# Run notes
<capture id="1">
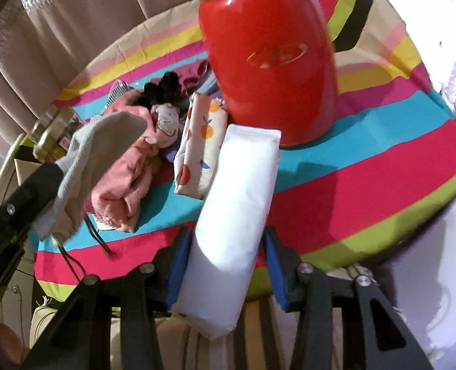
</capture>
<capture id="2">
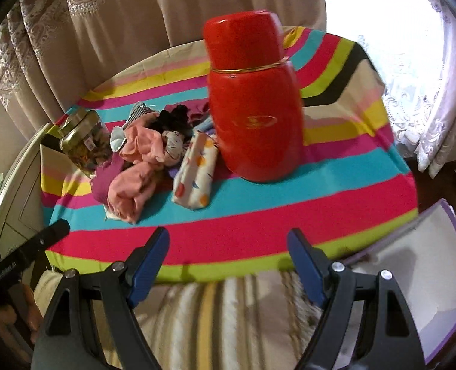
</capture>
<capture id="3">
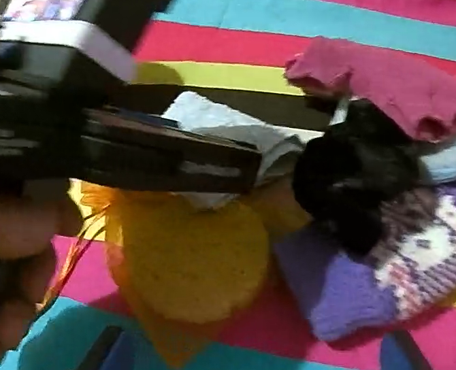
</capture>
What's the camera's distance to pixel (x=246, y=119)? 276 millimeters
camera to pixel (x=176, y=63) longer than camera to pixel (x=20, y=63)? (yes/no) yes
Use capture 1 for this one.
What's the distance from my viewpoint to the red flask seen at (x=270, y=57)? 130 millimeters
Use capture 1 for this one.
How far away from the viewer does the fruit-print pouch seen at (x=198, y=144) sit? 205 millimeters
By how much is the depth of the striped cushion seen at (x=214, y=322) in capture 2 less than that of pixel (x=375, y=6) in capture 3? 294 millimeters
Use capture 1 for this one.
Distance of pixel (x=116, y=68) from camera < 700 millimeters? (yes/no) yes
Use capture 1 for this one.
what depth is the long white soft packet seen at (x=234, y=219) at 104 millimeters
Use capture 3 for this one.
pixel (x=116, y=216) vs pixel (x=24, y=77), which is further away pixel (x=116, y=216)
